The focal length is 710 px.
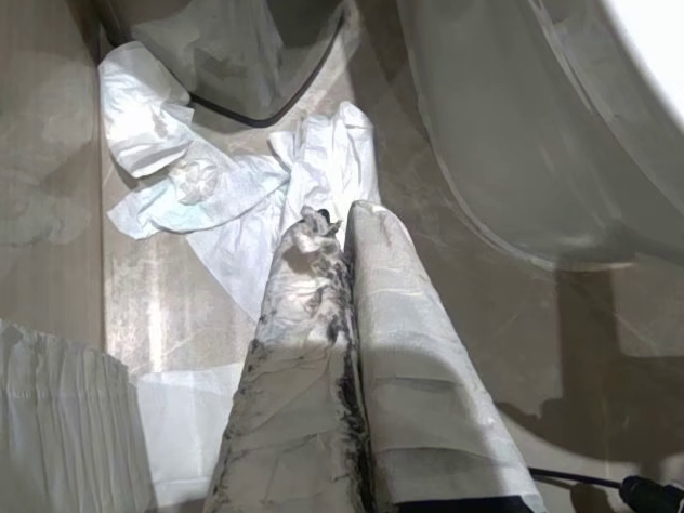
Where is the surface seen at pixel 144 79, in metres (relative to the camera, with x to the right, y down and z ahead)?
(-0.162, -0.144, 0.559)

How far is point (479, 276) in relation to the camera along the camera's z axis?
27.48 inches

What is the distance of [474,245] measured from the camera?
0.703 meters

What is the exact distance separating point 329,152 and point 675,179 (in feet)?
1.462

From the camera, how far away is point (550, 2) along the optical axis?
0.267 meters

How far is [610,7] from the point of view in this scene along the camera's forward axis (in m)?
0.239

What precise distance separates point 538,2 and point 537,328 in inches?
18.27

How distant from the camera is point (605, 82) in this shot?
0.257 metres

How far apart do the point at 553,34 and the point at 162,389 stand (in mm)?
458

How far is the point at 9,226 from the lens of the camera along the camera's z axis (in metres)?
0.460

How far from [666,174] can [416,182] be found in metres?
0.460

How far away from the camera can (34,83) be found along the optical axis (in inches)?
20.00

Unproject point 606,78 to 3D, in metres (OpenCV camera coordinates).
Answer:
(0.091, -0.062, 0.254)

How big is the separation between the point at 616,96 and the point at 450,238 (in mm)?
449

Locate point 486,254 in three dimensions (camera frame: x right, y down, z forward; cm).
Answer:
(13.8, -0.1, 70.2)

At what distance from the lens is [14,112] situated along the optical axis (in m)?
0.473

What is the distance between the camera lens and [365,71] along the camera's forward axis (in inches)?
28.77

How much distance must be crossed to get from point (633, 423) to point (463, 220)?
24.7 centimetres
